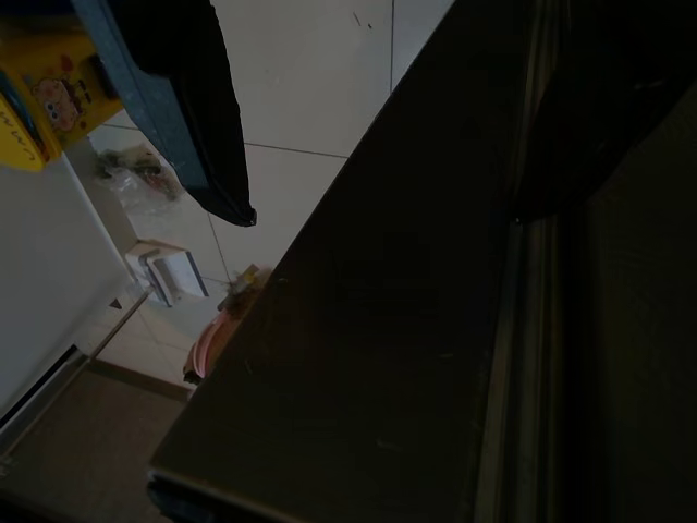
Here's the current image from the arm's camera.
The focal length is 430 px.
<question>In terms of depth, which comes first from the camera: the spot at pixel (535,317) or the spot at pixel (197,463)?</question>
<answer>The nearer one is the spot at pixel (197,463).</answer>
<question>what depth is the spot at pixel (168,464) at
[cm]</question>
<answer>Roughly 6.5 cm.</answer>
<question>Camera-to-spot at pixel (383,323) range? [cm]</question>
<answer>Its depth is about 7.9 cm.</answer>
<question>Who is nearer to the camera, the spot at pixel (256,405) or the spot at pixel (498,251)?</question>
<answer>the spot at pixel (256,405)</answer>
